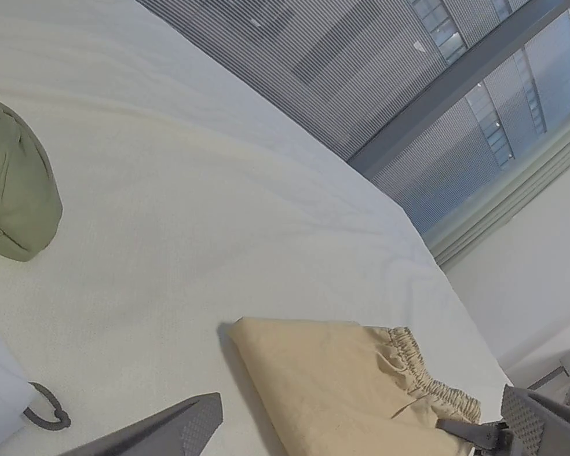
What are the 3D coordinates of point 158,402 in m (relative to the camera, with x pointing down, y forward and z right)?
(0.120, 0.193, -0.095)

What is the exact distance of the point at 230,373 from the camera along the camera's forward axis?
24.8cm

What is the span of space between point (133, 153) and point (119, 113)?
0.077m

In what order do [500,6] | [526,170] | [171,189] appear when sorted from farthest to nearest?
[526,170] > [500,6] > [171,189]

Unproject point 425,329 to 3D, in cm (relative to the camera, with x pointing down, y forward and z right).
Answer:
(22.8, 59.5, 30.6)

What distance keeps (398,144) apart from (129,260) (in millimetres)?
1363

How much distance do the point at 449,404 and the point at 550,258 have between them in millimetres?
2074

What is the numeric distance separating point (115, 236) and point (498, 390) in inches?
38.63

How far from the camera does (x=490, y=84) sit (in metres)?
1.239

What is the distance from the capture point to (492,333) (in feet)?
5.770

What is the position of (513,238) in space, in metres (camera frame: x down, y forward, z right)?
(0.057, 1.750, 1.617)

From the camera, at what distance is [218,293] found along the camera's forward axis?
0.304 metres

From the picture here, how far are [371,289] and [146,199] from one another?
0.422m

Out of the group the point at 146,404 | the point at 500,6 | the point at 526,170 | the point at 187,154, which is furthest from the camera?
the point at 526,170

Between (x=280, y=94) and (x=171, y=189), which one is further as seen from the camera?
(x=280, y=94)

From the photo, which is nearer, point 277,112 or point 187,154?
point 187,154

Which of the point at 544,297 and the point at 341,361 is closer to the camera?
the point at 341,361

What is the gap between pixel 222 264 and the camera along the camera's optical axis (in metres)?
0.338

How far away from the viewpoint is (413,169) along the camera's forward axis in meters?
1.530

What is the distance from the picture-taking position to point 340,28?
1.086 m

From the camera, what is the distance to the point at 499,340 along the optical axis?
5.675 feet

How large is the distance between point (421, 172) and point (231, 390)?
5.291 ft

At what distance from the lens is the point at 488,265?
1.839 m
